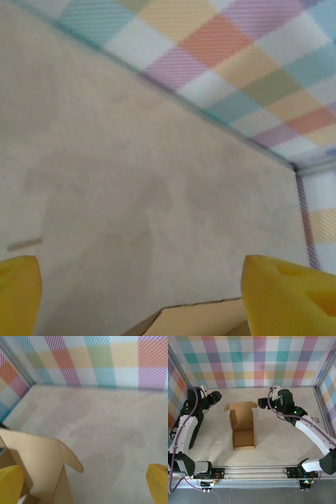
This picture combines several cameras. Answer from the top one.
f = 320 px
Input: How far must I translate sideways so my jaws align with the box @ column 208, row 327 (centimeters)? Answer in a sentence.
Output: The left-right offset of the box @ column 208, row 327 with respect to the end effector is 5.1 centimeters to the right.
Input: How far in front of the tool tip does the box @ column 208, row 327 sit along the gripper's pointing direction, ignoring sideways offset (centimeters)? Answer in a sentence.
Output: The axial distance from the jaws to the box @ column 208, row 327 is 8.7 centimeters.
